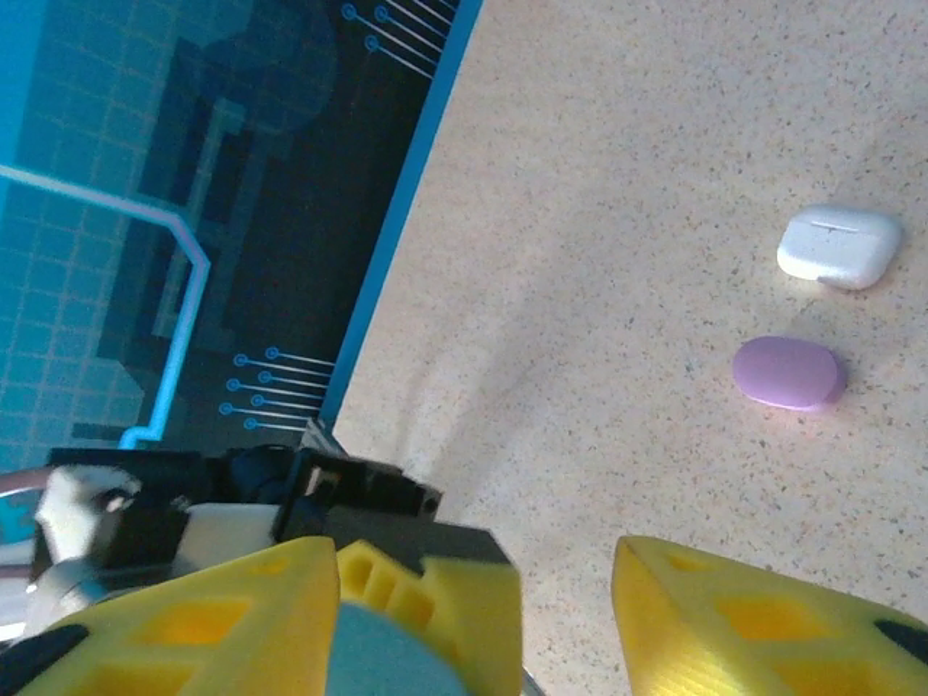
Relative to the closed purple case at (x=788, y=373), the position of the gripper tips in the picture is lower.
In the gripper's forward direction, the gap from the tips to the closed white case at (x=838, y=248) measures 249 mm.
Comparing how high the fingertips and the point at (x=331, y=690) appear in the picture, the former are higher.
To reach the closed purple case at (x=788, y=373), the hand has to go right.
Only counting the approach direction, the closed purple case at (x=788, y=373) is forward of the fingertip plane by 222 mm.
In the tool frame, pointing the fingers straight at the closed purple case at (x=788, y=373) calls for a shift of 185 mm right and 83 mm down.
